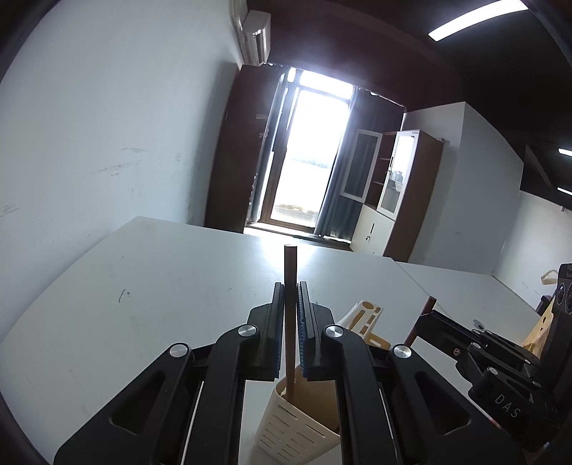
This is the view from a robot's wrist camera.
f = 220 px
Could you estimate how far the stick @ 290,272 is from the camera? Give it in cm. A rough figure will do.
11 centimeters.
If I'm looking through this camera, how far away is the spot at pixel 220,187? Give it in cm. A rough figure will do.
207 centimeters.
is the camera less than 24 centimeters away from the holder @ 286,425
Yes.
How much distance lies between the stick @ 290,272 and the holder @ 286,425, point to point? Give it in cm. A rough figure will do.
13 centimeters.
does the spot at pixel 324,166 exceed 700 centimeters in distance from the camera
No.
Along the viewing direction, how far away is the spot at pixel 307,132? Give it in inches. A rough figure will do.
116 inches.
